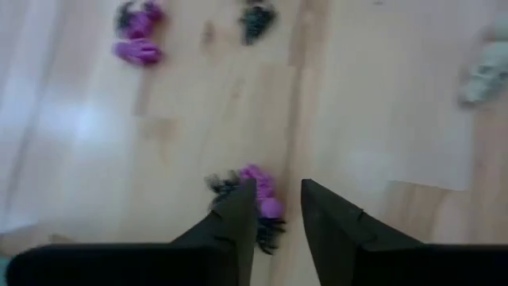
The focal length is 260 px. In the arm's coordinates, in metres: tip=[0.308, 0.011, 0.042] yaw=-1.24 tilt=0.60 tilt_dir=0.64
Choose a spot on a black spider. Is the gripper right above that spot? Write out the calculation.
Black spider: at (223, 187)
Spot straight below the gripper: (289, 193)
Gap right in the image ≈ -0.041 m
Gap up in the image ≈ 0.004 m
Image right, in the arm's axes = (cos(yaw), sin(yaw)) = (cos(-1.24), sin(-1.24)) = (0.325, -0.946)
Image up, in the arm's axes = (-sin(yaw), cos(yaw)) = (0.946, 0.325)
Move = gap right × image right + gap up × image up = -0.041 × (0.325, -0.946) + 0.004 × (0.946, 0.325) = (-0.010, 0.040) m
New position = tip + move = (0.308, 0.011) + (-0.010, 0.040) = (0.298, 0.051) m
Distance to move = √((-0.010)² + 0.040²) = 0.041 m
Lined up (within 0.02 m)? 0.041 ≥ 0.02, so no
